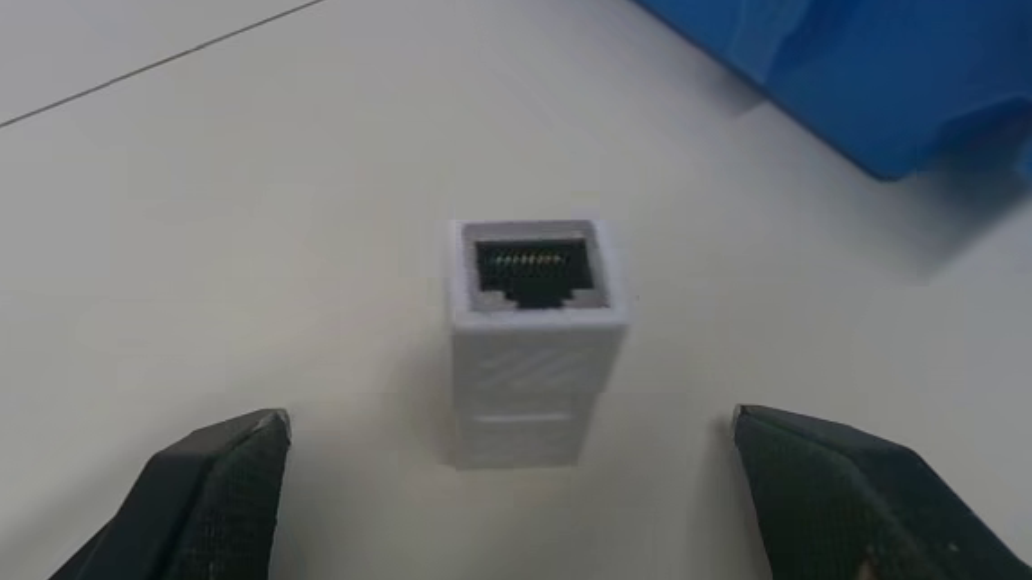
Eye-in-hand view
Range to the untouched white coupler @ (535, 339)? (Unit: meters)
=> around 0.082 m
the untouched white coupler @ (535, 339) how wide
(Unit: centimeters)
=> around 2.0 cm
